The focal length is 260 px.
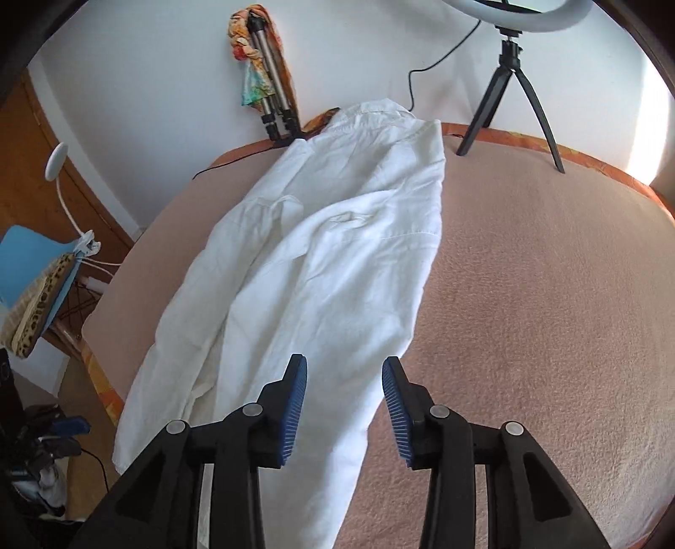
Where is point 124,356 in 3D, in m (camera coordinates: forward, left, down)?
(0.256, 0.294, 0.087)

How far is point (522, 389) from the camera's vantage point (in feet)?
0.45

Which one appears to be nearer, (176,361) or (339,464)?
(339,464)

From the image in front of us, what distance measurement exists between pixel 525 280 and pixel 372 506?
20.9cm

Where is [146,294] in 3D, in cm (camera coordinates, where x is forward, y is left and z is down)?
(31.3, 29.2, 0.4)

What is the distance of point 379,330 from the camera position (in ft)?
0.60

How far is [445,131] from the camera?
14.19 inches

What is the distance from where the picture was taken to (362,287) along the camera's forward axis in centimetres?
21.0

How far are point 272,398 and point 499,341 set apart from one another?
0.526 ft

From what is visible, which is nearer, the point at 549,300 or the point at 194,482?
the point at 194,482

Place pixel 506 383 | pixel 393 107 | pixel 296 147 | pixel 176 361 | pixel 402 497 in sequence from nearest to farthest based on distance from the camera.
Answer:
pixel 402 497
pixel 506 383
pixel 176 361
pixel 393 107
pixel 296 147

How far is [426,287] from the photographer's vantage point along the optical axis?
0.20 metres

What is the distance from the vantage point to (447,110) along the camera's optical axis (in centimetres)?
36.8

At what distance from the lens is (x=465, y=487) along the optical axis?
4.4 centimetres

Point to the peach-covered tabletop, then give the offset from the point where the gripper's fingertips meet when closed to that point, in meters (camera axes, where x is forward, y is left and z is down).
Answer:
[527,296], offset (0.045, -0.154, -0.033)

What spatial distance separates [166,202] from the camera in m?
0.99

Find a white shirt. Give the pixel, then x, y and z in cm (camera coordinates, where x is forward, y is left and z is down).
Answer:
(304, 270), at (21.8, 3.0, -1.8)

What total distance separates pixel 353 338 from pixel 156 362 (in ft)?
0.64

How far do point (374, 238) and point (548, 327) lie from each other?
0.17 m
